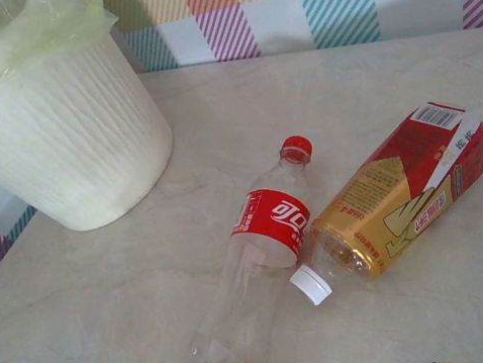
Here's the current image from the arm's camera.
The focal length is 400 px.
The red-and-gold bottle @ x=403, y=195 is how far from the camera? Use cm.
Approximately 28.5 cm.
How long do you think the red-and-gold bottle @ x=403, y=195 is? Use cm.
I'd guess 17.9 cm.
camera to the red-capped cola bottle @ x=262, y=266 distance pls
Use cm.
Around 32.6 cm.
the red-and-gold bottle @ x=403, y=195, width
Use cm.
Looks like 6.7 cm.
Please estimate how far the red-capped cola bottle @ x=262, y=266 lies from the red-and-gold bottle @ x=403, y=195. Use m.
It's about 0.119 m.
